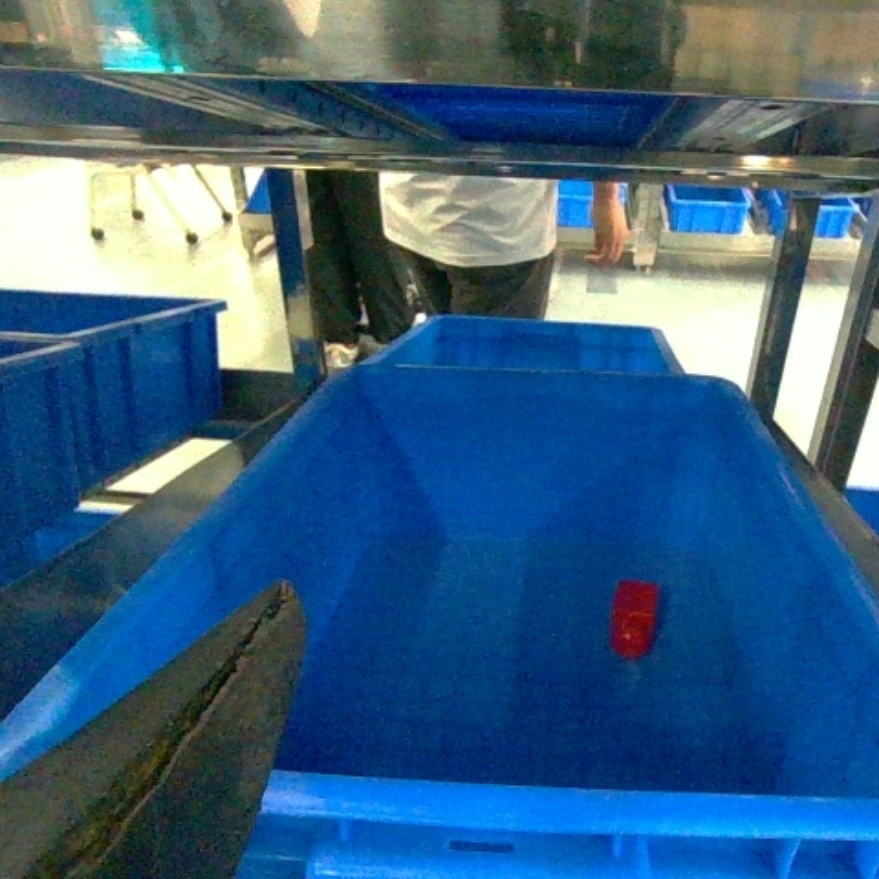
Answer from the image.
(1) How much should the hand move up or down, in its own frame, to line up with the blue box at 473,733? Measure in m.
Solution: 0.321 down
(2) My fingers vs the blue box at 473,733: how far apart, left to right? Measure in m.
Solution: 0.048 to the left
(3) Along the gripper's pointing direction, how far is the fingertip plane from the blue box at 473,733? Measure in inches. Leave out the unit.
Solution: 9.6
